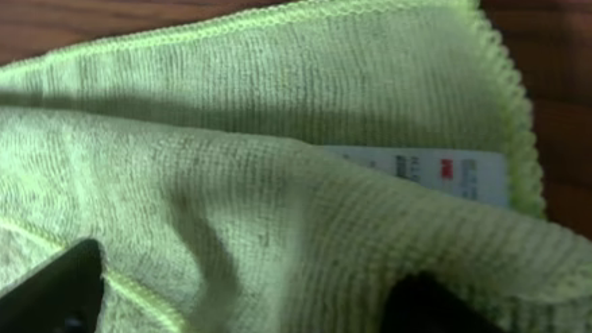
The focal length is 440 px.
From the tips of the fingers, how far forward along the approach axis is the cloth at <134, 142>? 2.6 cm
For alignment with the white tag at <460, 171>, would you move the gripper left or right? right
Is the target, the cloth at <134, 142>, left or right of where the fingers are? left
